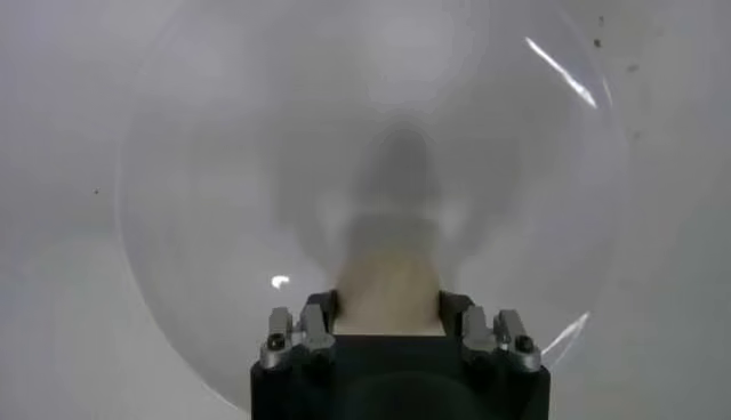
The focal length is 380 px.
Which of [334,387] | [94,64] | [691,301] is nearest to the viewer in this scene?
[334,387]

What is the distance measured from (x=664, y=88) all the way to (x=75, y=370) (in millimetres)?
450

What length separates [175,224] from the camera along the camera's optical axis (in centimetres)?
24.2

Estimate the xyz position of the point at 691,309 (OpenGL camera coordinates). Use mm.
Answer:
(239, -73, -276)

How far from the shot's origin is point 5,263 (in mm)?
239

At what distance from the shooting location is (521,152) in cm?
25.2

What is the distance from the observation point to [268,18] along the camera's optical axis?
225 millimetres

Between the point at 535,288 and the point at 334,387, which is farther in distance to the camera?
the point at 535,288

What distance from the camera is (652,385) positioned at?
0.904 ft

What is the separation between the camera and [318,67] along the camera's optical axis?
23.8cm

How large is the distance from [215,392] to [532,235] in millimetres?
240

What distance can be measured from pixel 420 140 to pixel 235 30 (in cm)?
13.3

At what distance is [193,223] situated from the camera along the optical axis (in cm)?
24.2

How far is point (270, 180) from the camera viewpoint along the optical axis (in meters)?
0.245

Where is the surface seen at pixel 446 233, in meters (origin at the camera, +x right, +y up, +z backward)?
(0.052, -0.015, -0.256)

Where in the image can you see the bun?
[388, 280]

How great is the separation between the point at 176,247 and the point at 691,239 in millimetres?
364

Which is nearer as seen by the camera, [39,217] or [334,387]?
[334,387]
